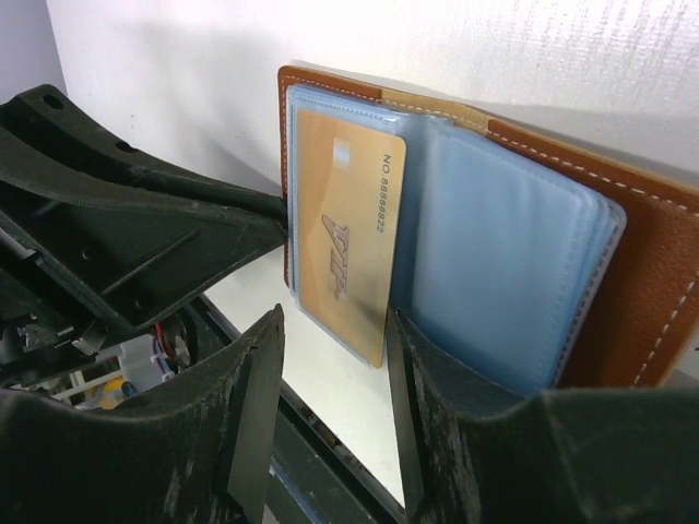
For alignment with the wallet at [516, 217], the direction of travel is right.
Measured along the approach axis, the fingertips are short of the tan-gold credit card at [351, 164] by 2.8 cm.
